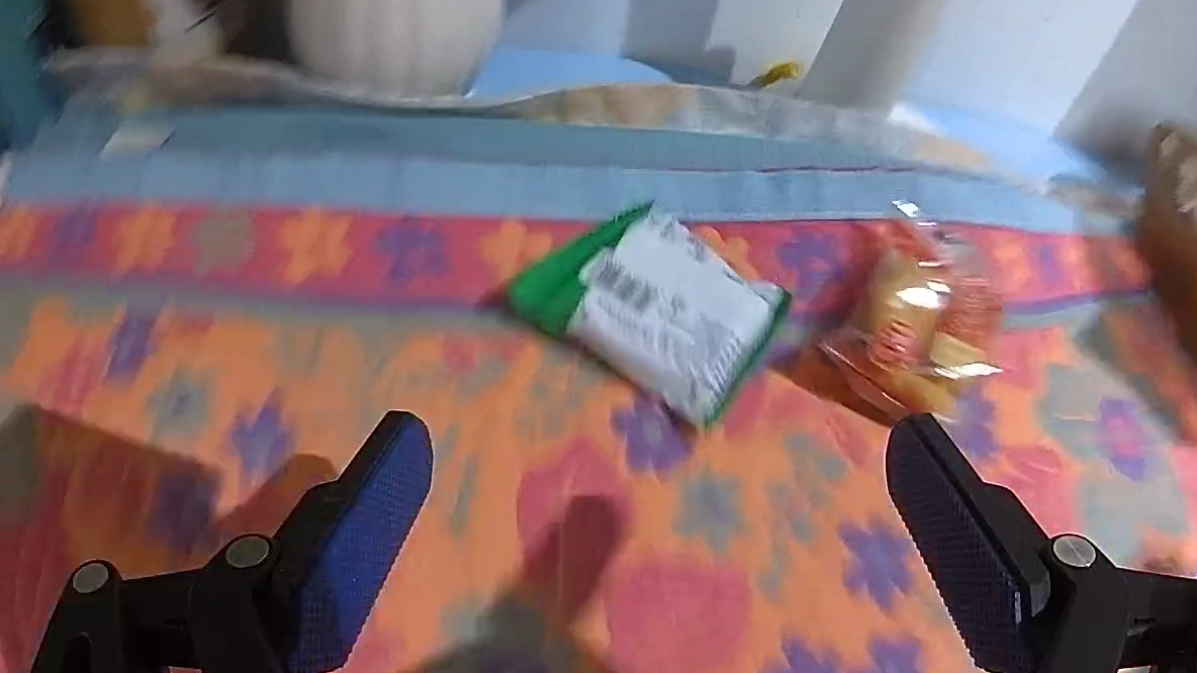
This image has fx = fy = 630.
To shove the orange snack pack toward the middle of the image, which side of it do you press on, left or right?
right
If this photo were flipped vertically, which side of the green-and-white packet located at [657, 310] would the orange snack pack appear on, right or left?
right
